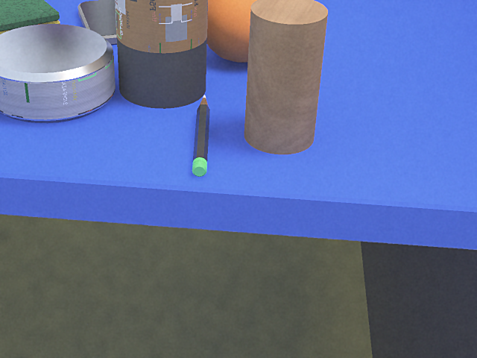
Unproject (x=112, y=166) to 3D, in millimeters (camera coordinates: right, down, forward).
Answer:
(-74, -7, 455)

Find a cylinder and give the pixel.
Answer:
[284, 74]

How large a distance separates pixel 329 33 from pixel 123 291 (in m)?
1.213

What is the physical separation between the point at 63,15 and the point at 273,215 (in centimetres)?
29.9

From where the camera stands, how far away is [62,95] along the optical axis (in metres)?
0.482

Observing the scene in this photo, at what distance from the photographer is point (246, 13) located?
0.542 metres

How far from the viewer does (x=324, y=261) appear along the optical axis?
1858 millimetres

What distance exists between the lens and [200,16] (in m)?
0.496

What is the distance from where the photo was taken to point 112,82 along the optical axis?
514 mm

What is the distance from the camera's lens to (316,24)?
1.422 ft

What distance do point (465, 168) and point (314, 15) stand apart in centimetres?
13.1

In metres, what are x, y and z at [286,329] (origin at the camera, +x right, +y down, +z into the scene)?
(0.103, 0.321, 1.663)

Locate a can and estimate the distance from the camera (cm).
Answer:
(54, 73), 47.6 cm

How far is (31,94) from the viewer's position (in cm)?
47.8

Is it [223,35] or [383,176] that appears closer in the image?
[383,176]

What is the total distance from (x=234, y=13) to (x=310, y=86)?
0.380 ft

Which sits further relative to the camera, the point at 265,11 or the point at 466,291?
the point at 466,291

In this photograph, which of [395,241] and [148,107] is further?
[148,107]

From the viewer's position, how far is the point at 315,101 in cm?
46.7
